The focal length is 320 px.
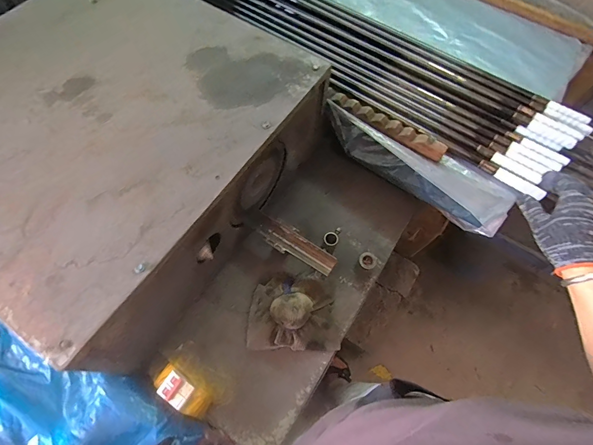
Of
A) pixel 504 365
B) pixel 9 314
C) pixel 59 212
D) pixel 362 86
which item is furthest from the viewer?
pixel 504 365

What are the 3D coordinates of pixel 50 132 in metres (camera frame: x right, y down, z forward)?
(-0.352, -0.129, 0.461)

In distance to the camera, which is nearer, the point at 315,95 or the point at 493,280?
the point at 315,95

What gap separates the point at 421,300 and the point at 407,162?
32.90 inches

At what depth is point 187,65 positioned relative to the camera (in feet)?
1.71

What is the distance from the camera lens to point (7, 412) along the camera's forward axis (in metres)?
0.46

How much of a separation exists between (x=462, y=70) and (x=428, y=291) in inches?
32.95

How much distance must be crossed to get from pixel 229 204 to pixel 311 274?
206 mm

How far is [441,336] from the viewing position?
4.003 feet

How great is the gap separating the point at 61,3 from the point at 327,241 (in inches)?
24.85

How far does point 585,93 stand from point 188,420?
1.14 meters

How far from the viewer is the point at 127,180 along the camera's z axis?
0.43 meters

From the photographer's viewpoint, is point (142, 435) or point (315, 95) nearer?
point (142, 435)

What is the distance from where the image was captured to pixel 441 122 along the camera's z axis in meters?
0.61

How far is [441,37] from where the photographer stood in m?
0.70

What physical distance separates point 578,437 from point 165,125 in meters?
0.55

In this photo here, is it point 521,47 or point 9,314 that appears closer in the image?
point 9,314

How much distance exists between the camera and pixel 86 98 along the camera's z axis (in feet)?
1.59

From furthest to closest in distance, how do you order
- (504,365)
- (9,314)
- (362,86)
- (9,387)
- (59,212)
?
(504,365) > (362,86) > (9,387) > (59,212) > (9,314)

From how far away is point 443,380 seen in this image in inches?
46.64

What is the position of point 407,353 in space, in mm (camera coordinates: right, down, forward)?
(425, 504, 1237)

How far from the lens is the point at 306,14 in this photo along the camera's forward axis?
703 mm

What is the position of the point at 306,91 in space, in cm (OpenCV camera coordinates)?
(1.6, -21.0, 51.9)
